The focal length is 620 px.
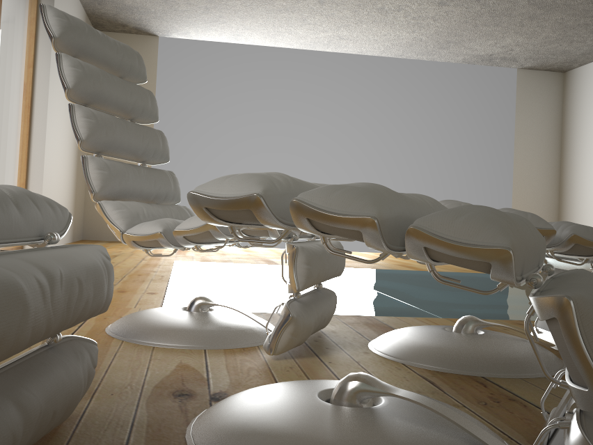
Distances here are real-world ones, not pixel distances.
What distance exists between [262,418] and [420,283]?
3.10m

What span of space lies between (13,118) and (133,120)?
2877 millimetres

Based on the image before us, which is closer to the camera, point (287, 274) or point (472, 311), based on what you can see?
point (472, 311)

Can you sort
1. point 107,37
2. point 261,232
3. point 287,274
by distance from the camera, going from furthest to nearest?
point 287,274 → point 107,37 → point 261,232

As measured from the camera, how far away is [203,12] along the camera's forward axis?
6.26 meters

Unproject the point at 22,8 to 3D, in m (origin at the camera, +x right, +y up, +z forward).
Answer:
(-2.11, 1.65, 4.61)

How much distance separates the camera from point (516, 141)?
26.3ft

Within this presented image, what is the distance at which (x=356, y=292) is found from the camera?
3.26 metres

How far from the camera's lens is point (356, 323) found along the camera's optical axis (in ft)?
7.41

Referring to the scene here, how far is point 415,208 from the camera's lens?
957mm

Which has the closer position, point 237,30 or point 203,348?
point 203,348

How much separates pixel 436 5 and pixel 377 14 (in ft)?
1.99

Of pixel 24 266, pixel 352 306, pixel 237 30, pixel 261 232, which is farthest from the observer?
pixel 237 30

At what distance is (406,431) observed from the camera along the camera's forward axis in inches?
37.4

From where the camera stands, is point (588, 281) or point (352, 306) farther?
point (352, 306)

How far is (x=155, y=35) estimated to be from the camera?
7.15 metres

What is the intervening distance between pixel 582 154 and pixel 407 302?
5.73 meters

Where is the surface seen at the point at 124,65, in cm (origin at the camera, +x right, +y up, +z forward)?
(-60, 55, 213)

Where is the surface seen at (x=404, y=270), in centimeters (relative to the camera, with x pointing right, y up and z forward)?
(86, -38, 497)

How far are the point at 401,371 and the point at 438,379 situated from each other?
99mm

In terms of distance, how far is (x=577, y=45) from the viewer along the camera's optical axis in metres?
6.90

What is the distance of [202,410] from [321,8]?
5.44 m

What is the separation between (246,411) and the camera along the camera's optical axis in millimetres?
1016
